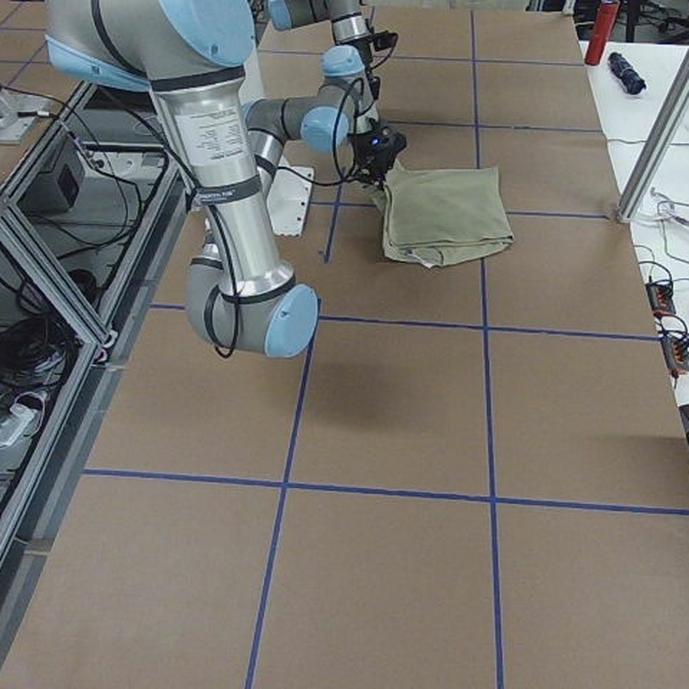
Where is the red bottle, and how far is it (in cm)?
(602, 30), 200.2 cm
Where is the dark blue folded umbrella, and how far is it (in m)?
(632, 81), 1.966 m
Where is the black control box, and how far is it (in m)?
(55, 190), 2.422 m
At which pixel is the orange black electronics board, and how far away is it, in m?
(661, 293), 1.373 m
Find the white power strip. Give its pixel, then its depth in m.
(19, 418), 1.849 m
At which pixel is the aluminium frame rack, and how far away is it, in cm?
(39, 284), 177.7 cm
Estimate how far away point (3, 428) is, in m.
1.837
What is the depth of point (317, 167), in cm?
156.8
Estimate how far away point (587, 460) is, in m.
1.054
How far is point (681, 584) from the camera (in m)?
0.920
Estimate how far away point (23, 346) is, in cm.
201.8
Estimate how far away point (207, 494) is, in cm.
100.8
